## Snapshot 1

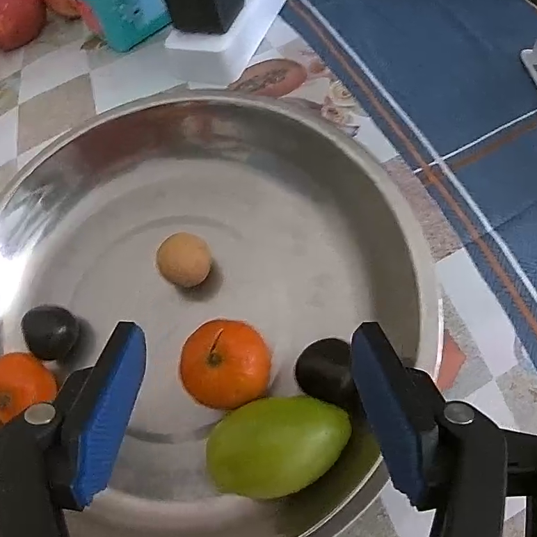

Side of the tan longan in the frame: left.
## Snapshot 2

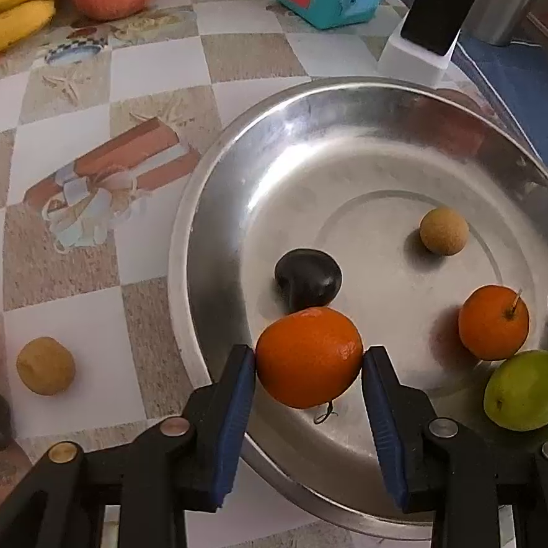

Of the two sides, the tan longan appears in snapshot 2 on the right.
